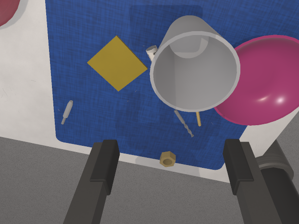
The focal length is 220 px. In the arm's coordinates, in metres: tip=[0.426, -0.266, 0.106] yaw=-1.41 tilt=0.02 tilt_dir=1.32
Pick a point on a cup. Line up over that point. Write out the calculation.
Cup: at (194, 67)
Where the gripper would land: (172, 50)
Gap right in the image ≈ 0.026 m
Gap up in the image ≈ -0.012 m
Image right, in the arm's axes = (cos(yaw), sin(yaw)) = (cos(-1.41), sin(-1.41)) = (0.160, -0.987)
Image up, in the arm's axes = (-sin(yaw), cos(yaw)) = (0.987, 0.160)
Move = gap right × image right + gap up × image up = 0.026 × (0.160, -0.987) + (-0.012) × (0.987, 0.160) = (-0.008, -0.028) m
Goal = tip + move = (0.426, -0.266) + (-0.008, -0.028) = (0.418, -0.294) m
Distance to move = √((-0.008)² + (-0.028)²) = 0.029 m
Lined up before the move (within 0.02 m)? 0.029 ≥ 0.02, so no
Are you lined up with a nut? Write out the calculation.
Nut: at (167, 161)
Where the gripper would land: (172, 50)
Gap right in the image ≈ -0.009 m
Gap up in the image ≈ -0.211 m
Image right, in the arm's axes = (cos(yaw), sin(yaw)) = (cos(-1.41), sin(-1.41)) = (0.160, -0.987)
Image up, in the arm's axes = (-sin(yaw), cos(yaw)) = (0.987, 0.160)
Move = gap right × image right + gap up × image up = -0.009 × (0.160, -0.987) + (-0.211) × (0.987, 0.160) = (-0.210, -0.025) m
Goal = tip + move = (0.426, -0.266) + (-0.210, -0.025) = (0.216, -0.291) m
Distance to move = √((-0.210)² + (-0.025)²) = 0.211 m
Lined up (within 0.02 m)? 0.211 ≥ 0.02, so no
